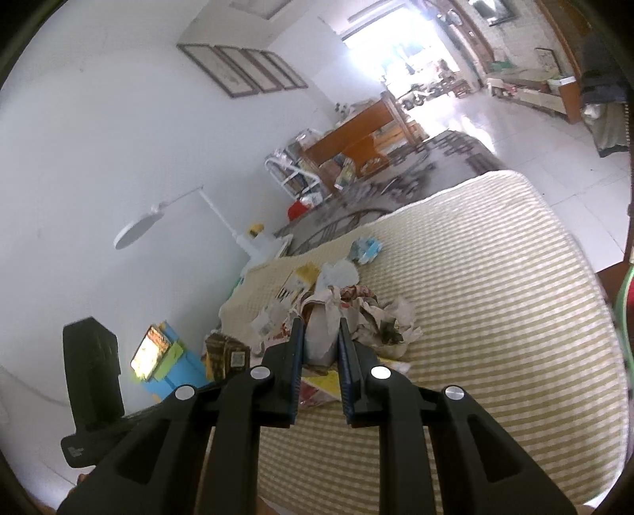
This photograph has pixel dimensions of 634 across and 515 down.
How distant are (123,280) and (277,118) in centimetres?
162.1

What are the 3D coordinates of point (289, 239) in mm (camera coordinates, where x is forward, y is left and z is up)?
(787, 90, 90)

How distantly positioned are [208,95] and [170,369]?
57.91 inches

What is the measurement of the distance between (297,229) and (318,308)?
77.2 centimetres

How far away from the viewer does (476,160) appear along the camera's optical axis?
1.319 feet

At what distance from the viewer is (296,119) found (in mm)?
1894

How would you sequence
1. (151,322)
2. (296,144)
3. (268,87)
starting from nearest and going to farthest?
(151,322)
(296,144)
(268,87)

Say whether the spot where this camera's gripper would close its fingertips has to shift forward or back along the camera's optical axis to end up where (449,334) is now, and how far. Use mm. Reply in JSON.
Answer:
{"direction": "forward", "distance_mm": 100}

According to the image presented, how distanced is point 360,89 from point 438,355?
383.0 cm

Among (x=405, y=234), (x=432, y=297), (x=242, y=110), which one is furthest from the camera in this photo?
(x=242, y=110)

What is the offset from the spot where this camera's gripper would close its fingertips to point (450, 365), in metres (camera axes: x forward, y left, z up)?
(0.075, -0.132, -0.061)

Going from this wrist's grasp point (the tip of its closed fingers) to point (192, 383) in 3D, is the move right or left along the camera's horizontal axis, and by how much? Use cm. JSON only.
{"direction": "left", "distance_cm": 29.3}

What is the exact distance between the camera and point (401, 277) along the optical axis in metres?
0.345

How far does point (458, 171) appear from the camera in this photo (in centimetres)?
42.4

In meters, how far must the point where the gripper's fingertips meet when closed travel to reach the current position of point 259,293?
0.511

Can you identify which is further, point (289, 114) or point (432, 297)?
point (289, 114)

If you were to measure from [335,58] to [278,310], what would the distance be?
3.753m

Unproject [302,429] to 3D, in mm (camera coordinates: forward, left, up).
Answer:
(261, 19, -206)

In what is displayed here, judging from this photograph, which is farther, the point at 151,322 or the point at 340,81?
the point at 340,81

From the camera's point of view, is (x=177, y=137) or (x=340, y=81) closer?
(x=177, y=137)

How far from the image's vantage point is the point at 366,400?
0.066 metres

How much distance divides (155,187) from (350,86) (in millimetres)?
3354

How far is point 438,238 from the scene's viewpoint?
0.340 meters

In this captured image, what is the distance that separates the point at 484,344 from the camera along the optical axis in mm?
190

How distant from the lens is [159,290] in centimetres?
64.0

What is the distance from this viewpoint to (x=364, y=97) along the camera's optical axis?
9.639 feet

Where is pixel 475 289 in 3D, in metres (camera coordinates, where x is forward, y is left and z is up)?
(0.239, -0.183, -0.026)
